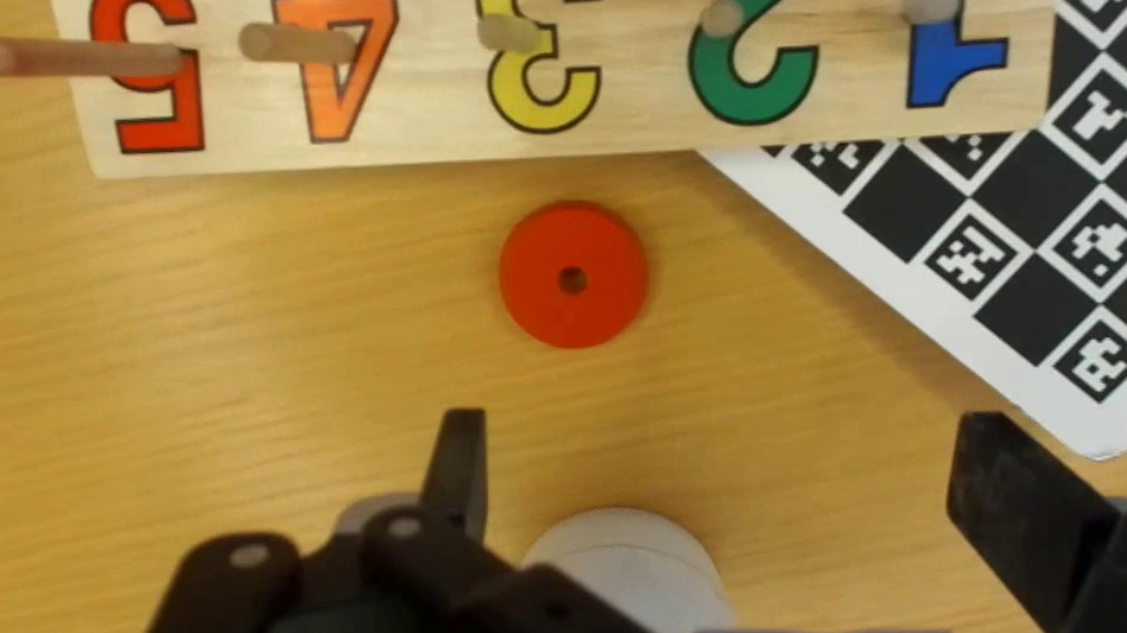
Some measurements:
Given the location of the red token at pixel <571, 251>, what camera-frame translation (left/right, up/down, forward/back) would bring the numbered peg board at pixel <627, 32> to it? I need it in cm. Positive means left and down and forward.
1.1, 4.4, 2.7
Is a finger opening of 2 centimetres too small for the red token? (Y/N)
Y.
